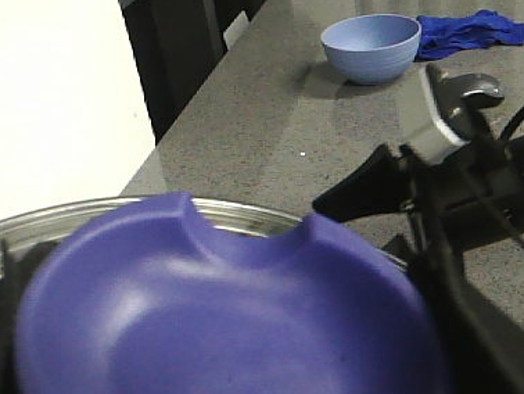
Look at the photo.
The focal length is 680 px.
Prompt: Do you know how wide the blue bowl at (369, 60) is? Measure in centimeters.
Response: 12.9

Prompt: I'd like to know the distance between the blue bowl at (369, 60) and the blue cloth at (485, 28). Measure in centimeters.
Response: 23.0

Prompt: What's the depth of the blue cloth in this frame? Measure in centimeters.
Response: 105.4

